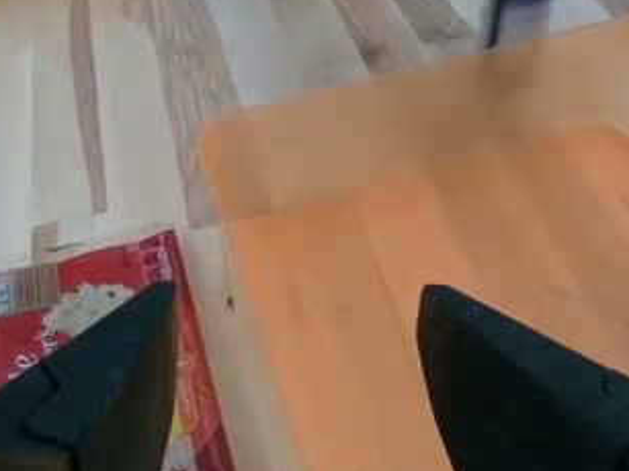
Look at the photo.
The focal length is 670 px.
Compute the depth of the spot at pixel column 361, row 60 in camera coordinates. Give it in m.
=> Somewhere near 0.45 metres.
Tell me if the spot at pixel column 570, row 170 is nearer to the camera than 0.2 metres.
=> no
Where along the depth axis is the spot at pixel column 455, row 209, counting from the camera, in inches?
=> 15 inches, roughly.
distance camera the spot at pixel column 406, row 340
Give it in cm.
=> Around 32 centimetres.
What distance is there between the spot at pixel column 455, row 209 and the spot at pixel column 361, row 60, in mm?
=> Somewhere around 137 millimetres.
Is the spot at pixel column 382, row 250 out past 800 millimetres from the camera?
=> no
